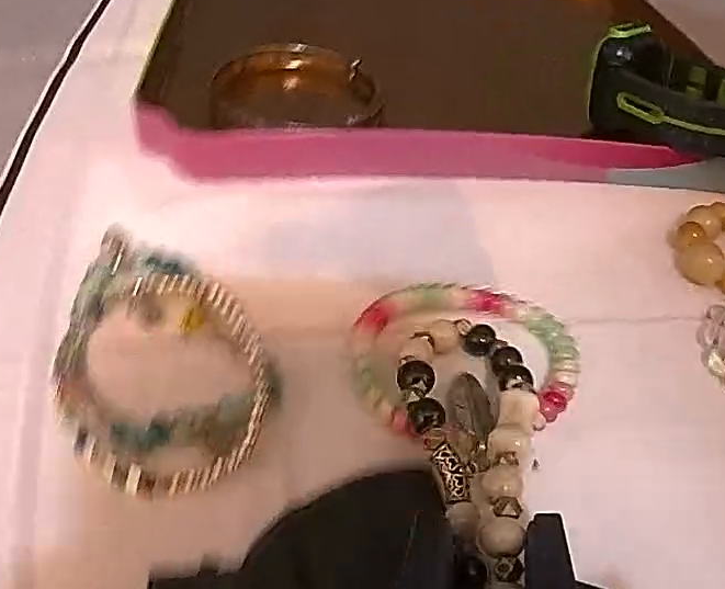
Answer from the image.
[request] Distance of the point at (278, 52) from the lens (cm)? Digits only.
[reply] 25.5
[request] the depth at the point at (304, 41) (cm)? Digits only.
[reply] 28.3
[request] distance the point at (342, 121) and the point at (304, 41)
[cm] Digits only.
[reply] 7.3
